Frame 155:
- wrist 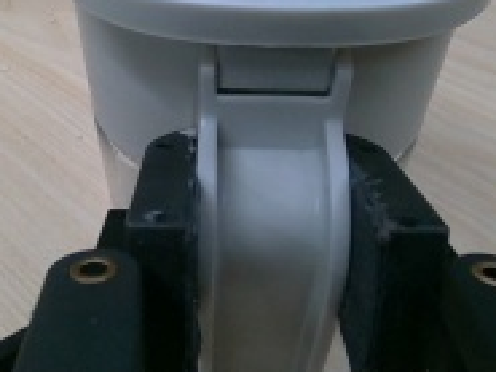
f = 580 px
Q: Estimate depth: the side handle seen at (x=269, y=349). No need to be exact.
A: Around 9 cm.
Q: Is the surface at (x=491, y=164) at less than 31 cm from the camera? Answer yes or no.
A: yes
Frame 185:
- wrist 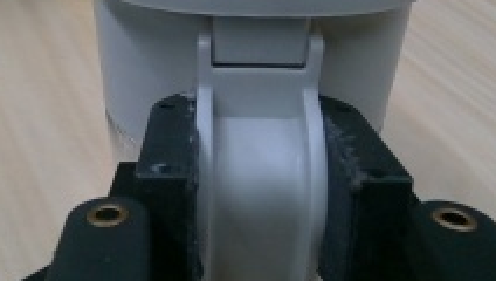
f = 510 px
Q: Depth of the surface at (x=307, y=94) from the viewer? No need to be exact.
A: Approximately 9 cm.
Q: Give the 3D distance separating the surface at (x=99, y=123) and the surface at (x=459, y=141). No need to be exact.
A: Best guess: 16 cm.
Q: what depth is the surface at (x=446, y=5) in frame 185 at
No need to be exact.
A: I'd estimate 29 cm.
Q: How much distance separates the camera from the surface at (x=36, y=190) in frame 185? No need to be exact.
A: It's roughly 19 cm from the lens.
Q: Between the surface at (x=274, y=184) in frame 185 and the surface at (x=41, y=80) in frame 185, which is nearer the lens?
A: Closer: the surface at (x=274, y=184) in frame 185
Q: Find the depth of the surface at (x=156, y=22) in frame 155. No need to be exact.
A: Roughly 7 cm.
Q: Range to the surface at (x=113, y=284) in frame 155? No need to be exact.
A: 7 cm from the camera.
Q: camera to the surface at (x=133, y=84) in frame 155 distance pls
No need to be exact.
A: I'd estimate 9 cm.
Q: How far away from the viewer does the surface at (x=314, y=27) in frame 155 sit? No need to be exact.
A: 7 cm, roughly.
